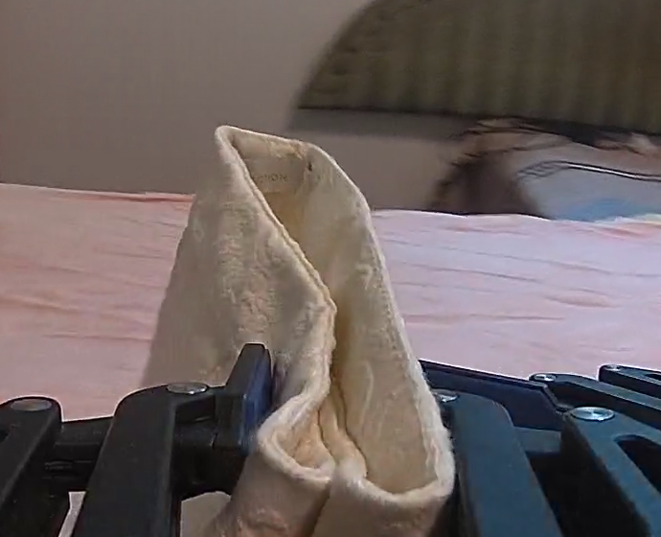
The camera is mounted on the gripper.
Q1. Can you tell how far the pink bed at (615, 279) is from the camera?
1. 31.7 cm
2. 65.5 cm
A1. 2. 65.5 cm

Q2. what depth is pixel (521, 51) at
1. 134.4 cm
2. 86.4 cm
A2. 1. 134.4 cm

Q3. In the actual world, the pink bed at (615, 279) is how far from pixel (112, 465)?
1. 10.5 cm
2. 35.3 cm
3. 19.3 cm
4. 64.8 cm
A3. 4. 64.8 cm

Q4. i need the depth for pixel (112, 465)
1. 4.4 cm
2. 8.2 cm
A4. 2. 8.2 cm

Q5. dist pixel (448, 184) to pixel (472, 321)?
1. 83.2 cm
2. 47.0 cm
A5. 1. 83.2 cm

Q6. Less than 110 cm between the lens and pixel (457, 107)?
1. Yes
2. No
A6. 2. No

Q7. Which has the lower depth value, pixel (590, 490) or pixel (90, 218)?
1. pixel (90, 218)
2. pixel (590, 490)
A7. 2. pixel (590, 490)

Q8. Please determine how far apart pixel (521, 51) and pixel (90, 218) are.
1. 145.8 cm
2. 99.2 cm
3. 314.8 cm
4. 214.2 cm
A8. 2. 99.2 cm

